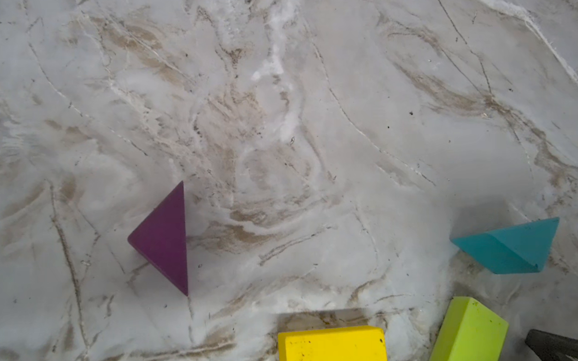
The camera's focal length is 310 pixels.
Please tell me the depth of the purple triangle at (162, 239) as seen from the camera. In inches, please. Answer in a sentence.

Measured from the camera, the purple triangle at (162, 239) is 5.8 inches away.

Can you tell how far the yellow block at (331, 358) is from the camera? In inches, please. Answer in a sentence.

The estimated depth of the yellow block at (331, 358) from the camera is 6.8 inches.

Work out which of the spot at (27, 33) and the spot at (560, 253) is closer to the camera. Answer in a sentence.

Between the spot at (560, 253) and the spot at (27, 33), the nearer to the camera turns out to be the spot at (27, 33).

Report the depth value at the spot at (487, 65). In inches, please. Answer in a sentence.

The spot at (487, 65) has a depth from the camera of 11.8 inches.

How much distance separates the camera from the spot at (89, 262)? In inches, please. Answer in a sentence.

From where the picture was taken, the spot at (89, 262) is about 6.2 inches away.

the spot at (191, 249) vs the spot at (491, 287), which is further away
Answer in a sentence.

Between the spot at (191, 249) and the spot at (491, 287), the greater distance from the camera belongs to the spot at (491, 287).

